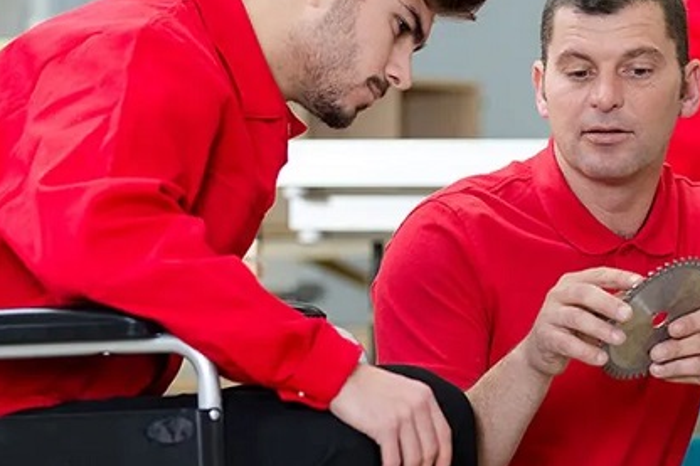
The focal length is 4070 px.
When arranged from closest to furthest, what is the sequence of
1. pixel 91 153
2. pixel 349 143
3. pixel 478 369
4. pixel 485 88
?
pixel 91 153, pixel 478 369, pixel 349 143, pixel 485 88

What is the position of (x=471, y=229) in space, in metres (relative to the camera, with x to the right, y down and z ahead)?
(0.11, 0.00, 3.76)

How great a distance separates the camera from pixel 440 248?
12.2ft

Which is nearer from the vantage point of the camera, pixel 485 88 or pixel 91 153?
pixel 91 153

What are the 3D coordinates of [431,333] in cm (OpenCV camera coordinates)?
(7, 9, 369)

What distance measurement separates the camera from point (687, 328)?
3367 mm

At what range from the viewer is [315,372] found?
3058 mm

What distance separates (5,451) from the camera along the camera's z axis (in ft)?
10.3

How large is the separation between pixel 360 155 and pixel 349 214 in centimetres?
12

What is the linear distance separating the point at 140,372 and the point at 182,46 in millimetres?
331

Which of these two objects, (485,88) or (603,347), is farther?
(485,88)

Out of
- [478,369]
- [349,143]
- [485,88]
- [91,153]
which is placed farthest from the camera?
[485,88]

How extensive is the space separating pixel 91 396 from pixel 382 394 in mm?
346

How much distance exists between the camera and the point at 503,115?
1118 centimetres

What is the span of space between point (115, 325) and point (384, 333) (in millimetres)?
850

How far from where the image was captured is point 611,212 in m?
3.83

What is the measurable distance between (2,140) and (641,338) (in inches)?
21.4

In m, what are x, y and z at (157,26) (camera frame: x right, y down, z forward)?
(-0.15, -0.16, 3.18)

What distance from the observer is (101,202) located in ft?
9.65

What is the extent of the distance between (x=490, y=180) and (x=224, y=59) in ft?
2.06

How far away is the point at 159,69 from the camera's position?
10.2 feet

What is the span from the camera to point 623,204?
383 cm

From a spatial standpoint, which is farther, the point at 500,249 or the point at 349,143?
the point at 349,143
